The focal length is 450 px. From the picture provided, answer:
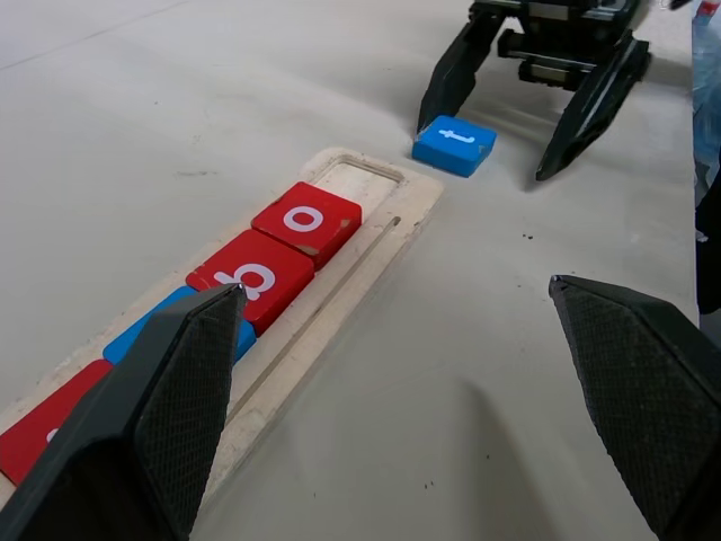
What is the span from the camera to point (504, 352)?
0.141m

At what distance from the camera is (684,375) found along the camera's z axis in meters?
0.062

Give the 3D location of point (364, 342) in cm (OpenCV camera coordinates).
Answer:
(0.0, 2.3, 14.3)

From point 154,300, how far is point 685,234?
0.213 meters

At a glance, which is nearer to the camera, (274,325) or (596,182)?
(274,325)

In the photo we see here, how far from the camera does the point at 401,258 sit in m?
0.170

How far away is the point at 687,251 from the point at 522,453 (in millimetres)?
123

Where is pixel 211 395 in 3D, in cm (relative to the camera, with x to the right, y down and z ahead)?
(-2.8, 2.3, 8.1)

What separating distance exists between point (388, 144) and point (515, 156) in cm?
6.4

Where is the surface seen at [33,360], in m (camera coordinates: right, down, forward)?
(-0.102, 0.027, 0.134)

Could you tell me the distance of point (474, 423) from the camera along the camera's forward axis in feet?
0.408

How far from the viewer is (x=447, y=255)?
17.2 centimetres

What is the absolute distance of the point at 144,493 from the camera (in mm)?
60

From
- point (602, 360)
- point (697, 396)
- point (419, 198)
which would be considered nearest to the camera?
point (697, 396)

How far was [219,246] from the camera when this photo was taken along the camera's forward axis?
0.171 metres

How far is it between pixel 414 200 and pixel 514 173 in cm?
5.6

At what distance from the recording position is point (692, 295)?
164 mm

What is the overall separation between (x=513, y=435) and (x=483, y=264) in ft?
0.222

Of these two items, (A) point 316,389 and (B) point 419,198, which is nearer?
(A) point 316,389

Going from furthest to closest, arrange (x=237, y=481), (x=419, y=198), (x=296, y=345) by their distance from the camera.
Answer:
(x=419, y=198) → (x=296, y=345) → (x=237, y=481)

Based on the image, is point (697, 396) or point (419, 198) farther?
point (419, 198)

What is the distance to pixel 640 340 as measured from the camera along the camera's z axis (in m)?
0.072

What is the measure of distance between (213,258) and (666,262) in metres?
0.175
